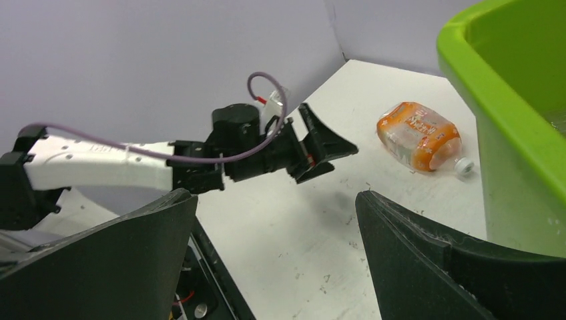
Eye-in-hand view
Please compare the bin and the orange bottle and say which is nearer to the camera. The bin.
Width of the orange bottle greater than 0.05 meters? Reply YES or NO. YES.
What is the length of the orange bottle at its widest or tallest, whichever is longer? 0.197 meters.
